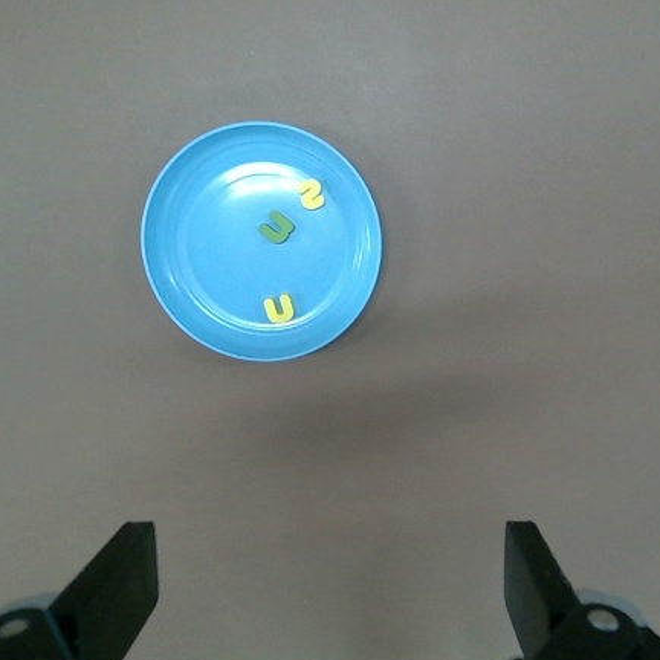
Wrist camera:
<question>The blue plate near (262,234), relative to the gripper: left side or right side?</question>
<answer>left</answer>
<question>how much further forward from the jaw tips to the blue plate near (262,234)
Use cm.</question>
<answer>34.9</answer>
<question>Check the wrist cam and decide if the hand goes up or down to aim at the blue plate near (262,234).</question>
<answer>up</answer>
